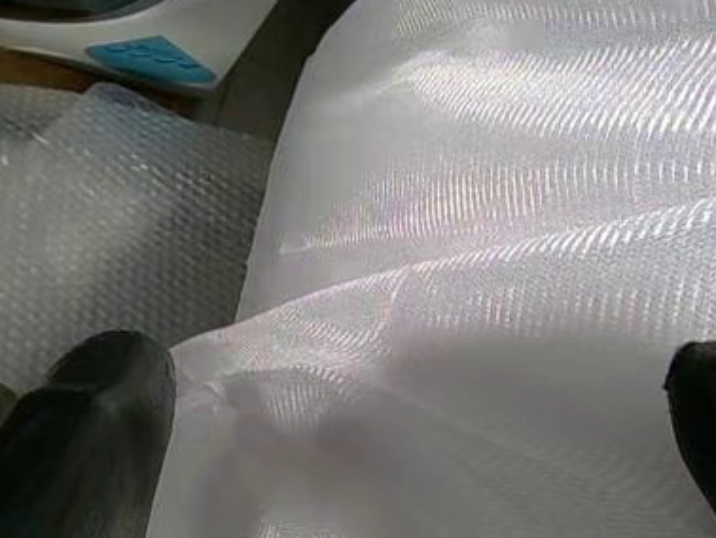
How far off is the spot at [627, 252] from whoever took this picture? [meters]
0.119 m

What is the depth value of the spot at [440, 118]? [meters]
0.206 m

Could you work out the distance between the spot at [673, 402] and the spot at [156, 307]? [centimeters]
45.1 cm

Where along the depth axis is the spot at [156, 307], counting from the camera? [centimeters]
51.4 cm

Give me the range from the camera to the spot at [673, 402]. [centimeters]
10.0 cm

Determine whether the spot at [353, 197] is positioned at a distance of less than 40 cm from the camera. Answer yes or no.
yes

